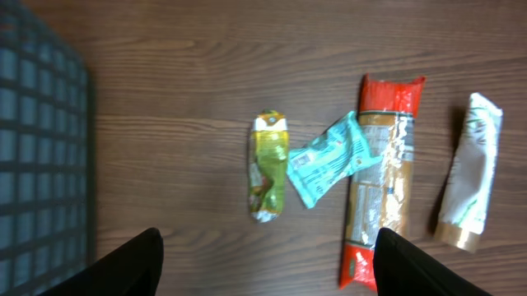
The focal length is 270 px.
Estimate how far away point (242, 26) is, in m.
0.414
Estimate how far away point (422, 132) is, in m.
0.403
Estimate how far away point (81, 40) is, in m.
0.405
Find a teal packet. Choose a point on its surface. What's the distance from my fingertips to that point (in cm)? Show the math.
Where the fingertips would meet: pixel (262, 243), depth ≈ 9.5 cm
Teal packet: pixel (335, 155), depth ≈ 36.8 cm
Ahead = object depth - fingertip depth = 36.8 - 9.5 = 27.3 cm
Right of the fingertips ≈ 9.7 cm
Down from the fingertips ≈ -2.4 cm
Straight-line distance = sqrt(ahead^2 + right^2 + down^2) = sqrt(27.3^2 + 9.7^2 + (-2.4)^2) = 29.1 cm
